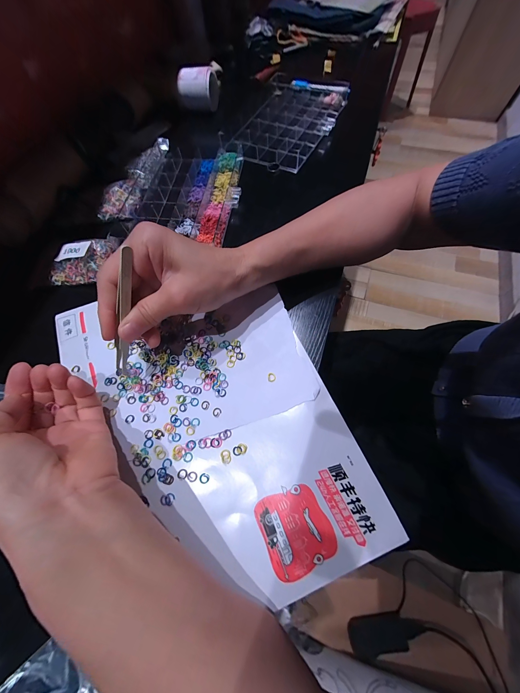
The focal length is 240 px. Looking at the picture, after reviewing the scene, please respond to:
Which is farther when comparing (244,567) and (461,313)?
(461,313)

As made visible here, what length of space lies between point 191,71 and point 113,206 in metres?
0.281

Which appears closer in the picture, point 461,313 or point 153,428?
point 153,428

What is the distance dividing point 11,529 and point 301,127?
22.42 inches

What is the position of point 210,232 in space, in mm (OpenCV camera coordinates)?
(-64, -148, 308)

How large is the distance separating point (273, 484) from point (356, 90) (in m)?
0.844

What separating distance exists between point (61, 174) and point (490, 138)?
215.4 centimetres

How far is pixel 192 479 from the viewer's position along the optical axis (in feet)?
0.666

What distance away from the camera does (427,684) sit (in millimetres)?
472

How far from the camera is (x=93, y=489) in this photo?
141 millimetres

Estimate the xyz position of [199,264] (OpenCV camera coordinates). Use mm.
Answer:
(-49, -65, 189)

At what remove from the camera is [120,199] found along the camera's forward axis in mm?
335

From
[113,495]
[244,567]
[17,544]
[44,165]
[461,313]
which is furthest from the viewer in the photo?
[461,313]

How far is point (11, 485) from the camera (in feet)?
0.411

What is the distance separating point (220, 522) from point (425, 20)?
2.041 metres

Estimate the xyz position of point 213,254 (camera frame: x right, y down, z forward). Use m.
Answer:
(-0.039, -0.076, 0.198)

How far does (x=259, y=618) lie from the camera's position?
0.510 ft

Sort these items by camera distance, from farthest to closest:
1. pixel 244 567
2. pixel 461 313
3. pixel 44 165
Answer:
1. pixel 461 313
2. pixel 44 165
3. pixel 244 567

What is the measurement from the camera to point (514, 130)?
1.318m

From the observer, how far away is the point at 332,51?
487 millimetres

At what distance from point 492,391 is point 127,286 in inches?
14.26

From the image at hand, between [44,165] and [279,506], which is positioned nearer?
[279,506]

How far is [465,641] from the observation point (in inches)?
19.83
